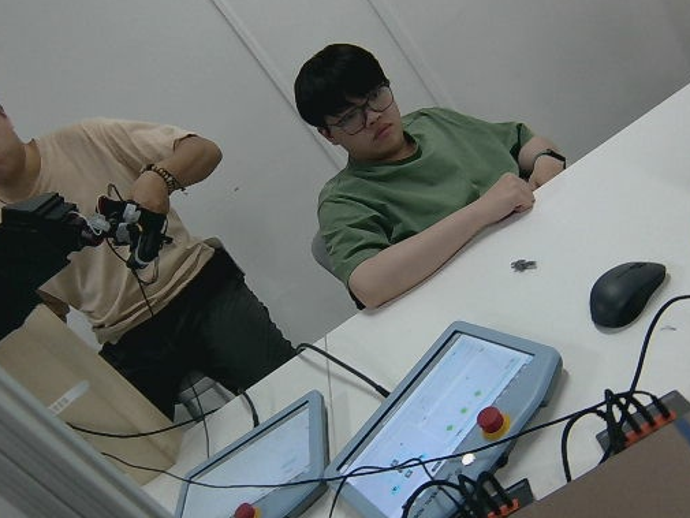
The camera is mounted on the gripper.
camera-to-point at x=219, y=212 distance - 2354 millimetres
the point at x=411, y=209 observed depth - 1284 millimetres
farther object (the point at x=488, y=484 | the point at x=243, y=417) - the point at x=243, y=417
farther target (the point at x=422, y=4, the point at x=231, y=484) - the point at x=422, y=4
d(the point at x=231, y=484, the point at x=243, y=417) - 211 millimetres
the point at x=623, y=403 distance from lens - 605 millimetres
dist the point at x=219, y=212 to the point at x=623, y=403 - 1923 millimetres
3D distance between the point at x=422, y=4 and the point at x=488, y=484 - 1849 millimetres
